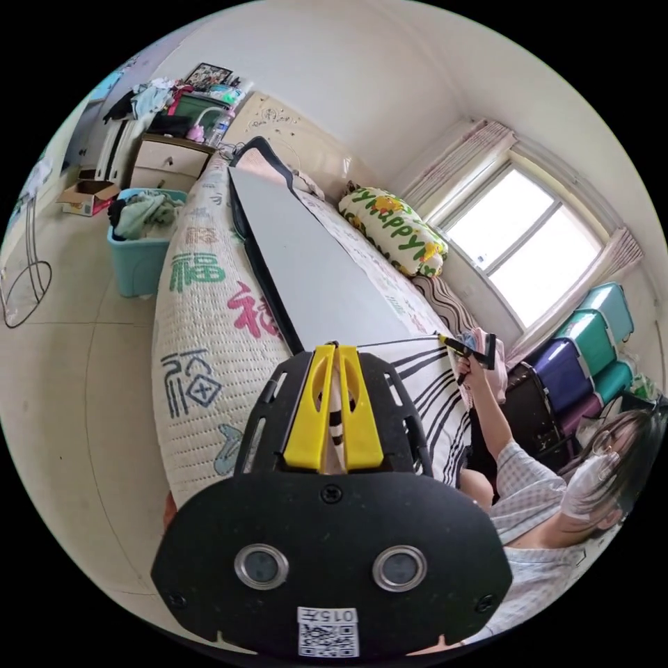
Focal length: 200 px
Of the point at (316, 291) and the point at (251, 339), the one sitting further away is the point at (316, 291).
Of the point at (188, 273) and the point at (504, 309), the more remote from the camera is the point at (504, 309).
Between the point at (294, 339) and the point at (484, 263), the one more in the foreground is the point at (294, 339).
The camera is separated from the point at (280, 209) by 62.8 centimetres.
